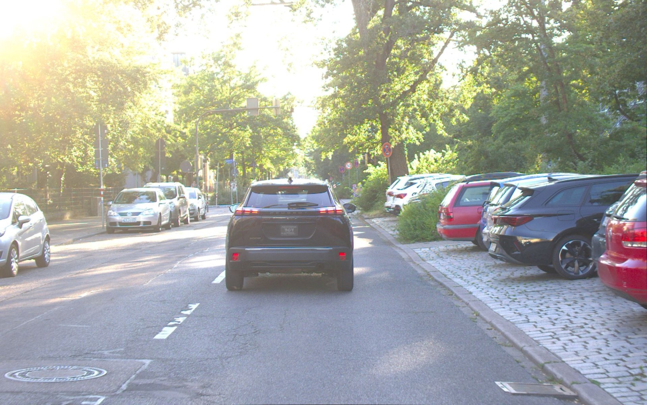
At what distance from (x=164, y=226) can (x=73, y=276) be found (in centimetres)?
1894

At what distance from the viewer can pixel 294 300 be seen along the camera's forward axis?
14.5 metres

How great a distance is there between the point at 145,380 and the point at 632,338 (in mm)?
4741

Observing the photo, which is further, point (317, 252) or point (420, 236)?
point (420, 236)

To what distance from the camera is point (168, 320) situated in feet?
40.5

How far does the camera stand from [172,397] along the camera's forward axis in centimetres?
794

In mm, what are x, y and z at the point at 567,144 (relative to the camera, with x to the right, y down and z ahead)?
(7378, -1588, 34594)

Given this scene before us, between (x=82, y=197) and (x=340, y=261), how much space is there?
132 feet

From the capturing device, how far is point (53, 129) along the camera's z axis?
133 feet

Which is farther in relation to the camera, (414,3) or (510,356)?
(414,3)

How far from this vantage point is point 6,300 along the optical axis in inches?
595

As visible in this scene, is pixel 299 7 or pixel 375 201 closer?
pixel 299 7

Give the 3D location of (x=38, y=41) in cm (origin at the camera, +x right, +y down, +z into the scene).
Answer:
(-919, -508, 3756)

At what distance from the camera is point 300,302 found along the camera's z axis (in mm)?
14423

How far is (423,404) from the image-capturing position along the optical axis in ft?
25.9

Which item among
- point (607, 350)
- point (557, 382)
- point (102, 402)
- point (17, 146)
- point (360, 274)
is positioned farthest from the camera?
point (17, 146)

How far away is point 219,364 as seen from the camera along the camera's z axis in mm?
9433

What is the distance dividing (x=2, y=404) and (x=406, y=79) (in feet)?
124

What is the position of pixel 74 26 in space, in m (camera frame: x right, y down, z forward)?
(-8.38, -5.78, 39.25)

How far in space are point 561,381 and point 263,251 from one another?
6303 mm

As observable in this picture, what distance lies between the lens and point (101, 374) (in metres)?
8.81

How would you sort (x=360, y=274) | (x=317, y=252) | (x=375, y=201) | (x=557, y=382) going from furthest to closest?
(x=375, y=201) > (x=360, y=274) > (x=317, y=252) > (x=557, y=382)

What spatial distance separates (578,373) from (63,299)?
7741 mm
